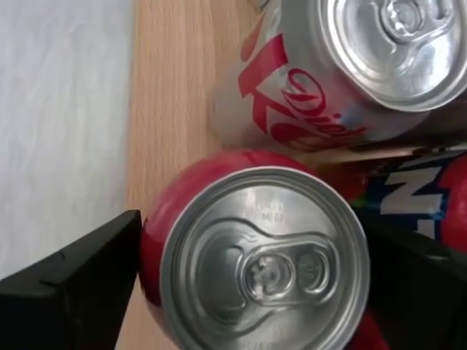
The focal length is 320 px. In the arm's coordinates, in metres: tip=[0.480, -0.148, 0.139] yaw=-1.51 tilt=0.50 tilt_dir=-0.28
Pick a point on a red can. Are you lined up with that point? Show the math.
Red can: pixel (256, 262)
Where the gripper would land: (242, 229)
Error right in the image ≈ -0.003 m
Error up in the image ≈ -0.007 m
Image right, in the arm's axes = (cos(yaw), sin(yaw)) = (cos(-1.51), sin(-1.51)) = (0.061, -0.998)
Image up, in the arm's axes = (-sin(yaw), cos(yaw)) = (0.998, 0.061)
Move = error right × image right + error up × image up = -0.003 × (0.061, -0.998) + (-0.007) × (0.998, 0.061) = (-0.007, 0.003) m
Goal = tip + move = (0.480, -0.148) + (-0.007, 0.003) = (0.473, -0.145) m
Length of the move = √((-0.007)² + 0.003²) = 0.008 m
Lined up (within 0.02 m)? 0.008 < 0.02, so yes
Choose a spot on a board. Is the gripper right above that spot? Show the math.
Board: pixel (168, 107)
Where the gripper would land: (242, 229)
Error right in the image ≈ -0.023 m
Error up in the image ≈ 0.072 m
Image right, in the arm's axes = (cos(yaw), sin(yaw)) = (cos(-1.51), sin(-1.51)) = (0.061, -0.998)
Image up, in the arm's axes = (-sin(yaw), cos(yaw)) = (0.998, 0.061)
Move = error right × image right + error up × image up = -0.023 × (0.061, -0.998) + 0.072 × (0.998, 0.061) = (0.070, 0.027) m
Goal = tip + move = (0.480, -0.148) + (0.070, 0.027) = (0.550, -0.121) m
Length of the move = √(0.070² + 0.027²) = 0.075 m
Lined up (within 0.02 m)? 0.075 ≥ 0.02, so no
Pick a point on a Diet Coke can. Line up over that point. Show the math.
Diet Coke can: pixel (358, 67)
Where the gripper would land: (242, 229)
Error right in the image ≈ 0.028 m
Error up in the image ≈ 0.049 m
Image right, in the arm's axes = (cos(yaw), sin(yaw)) = (cos(-1.51), sin(-1.51)) = (0.061, -0.998)
Image up, in the arm's axes = (-sin(yaw), cos(yaw)) = (0.998, 0.061)
Move = error right × image right + error up × image up = 0.028 × (0.061, -0.998) + 0.049 × (0.998, 0.061) = (0.051, -0.025) m
Goal = tip + move = (0.480, -0.148) + (0.051, -0.025) = (0.531, -0.173) m
Length of the move = √(0.051² + (-0.025)²) = 0.057 m
Already lined up (within 0.02 m)? 0.057 ≥ 0.02, so no
